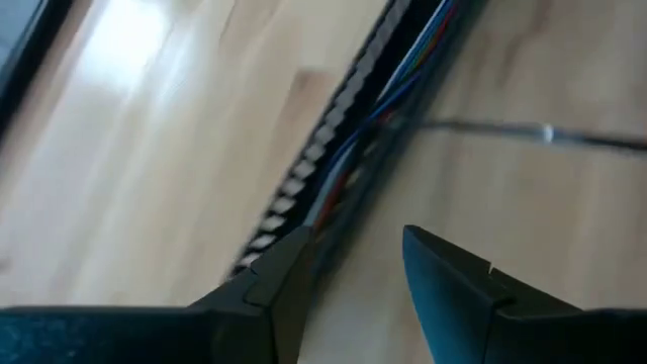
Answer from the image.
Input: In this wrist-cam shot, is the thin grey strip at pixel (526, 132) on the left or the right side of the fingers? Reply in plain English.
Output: right
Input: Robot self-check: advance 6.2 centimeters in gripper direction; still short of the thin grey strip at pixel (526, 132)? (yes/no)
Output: Yes
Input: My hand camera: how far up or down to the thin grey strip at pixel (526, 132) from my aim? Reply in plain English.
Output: That's 1.4 centimeters up, gripper frame.
